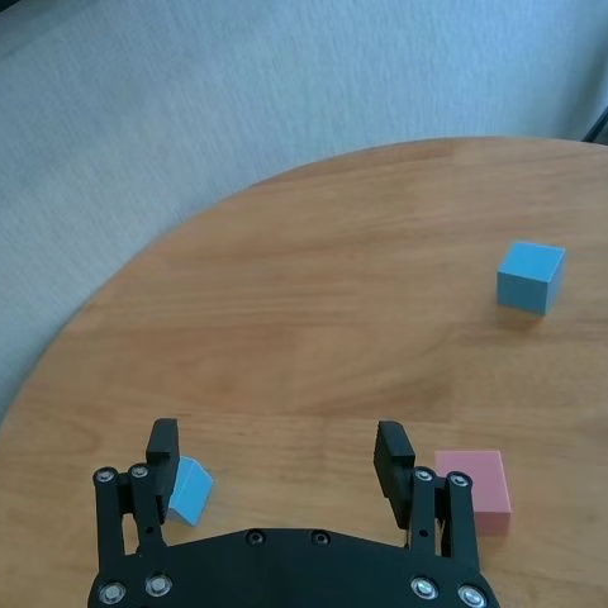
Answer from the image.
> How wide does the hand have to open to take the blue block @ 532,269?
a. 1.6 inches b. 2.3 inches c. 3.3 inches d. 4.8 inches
a
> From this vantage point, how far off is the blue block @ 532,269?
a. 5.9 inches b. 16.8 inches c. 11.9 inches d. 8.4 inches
c
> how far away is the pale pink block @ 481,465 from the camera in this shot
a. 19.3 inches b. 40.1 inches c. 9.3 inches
c
